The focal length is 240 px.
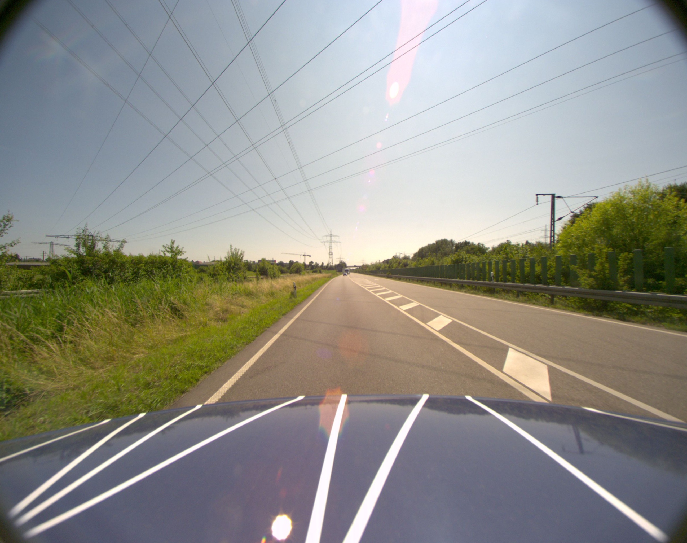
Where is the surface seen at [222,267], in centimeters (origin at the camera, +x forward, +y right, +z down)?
(2697, -1367, -69)

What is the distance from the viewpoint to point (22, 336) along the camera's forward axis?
4.44 meters

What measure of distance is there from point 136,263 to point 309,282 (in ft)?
63.7

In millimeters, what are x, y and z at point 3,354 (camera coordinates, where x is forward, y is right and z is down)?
(3516, -4984, 1164)

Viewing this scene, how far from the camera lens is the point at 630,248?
31.2 feet

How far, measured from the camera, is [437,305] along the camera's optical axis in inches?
425

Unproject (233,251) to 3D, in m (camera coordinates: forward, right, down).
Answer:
(31.82, -14.73, -2.94)

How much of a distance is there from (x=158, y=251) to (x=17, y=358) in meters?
16.4

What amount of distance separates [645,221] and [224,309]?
1703cm

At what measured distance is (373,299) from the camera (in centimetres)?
1386

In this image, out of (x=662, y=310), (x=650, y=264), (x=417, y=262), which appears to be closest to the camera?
(x=662, y=310)

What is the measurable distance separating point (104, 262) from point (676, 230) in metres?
26.4

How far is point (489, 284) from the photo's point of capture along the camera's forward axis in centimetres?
1364

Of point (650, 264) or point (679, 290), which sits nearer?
point (679, 290)

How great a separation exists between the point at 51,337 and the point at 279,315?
5.42 meters

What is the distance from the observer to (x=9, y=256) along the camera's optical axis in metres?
10.3

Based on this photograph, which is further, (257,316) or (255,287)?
(255,287)

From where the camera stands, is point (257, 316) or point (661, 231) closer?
point (257, 316)

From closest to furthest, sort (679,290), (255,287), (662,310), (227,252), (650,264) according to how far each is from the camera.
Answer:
1. (662,310)
2. (679,290)
3. (650,264)
4. (255,287)
5. (227,252)

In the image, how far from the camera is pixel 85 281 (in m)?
12.6

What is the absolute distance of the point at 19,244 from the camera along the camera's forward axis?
9.60 metres

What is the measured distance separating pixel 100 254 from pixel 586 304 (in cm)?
2254

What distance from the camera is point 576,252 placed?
1164 cm
